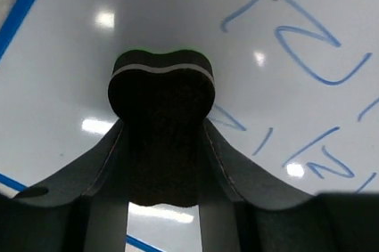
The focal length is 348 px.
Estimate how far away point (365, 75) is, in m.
0.14
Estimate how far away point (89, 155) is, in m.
0.10
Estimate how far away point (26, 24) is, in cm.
14.7
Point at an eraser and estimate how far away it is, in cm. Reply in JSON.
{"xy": [162, 85], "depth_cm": 13.7}
